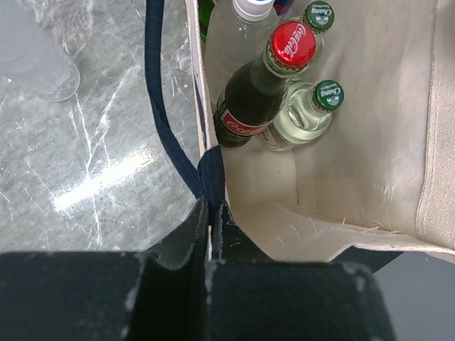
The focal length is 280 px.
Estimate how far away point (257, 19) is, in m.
0.213
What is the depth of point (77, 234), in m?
0.366
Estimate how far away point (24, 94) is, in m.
0.364
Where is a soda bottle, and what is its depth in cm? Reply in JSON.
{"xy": [250, 101], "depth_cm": 22.0}
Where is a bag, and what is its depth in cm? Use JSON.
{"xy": [370, 186], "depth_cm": 23.9}
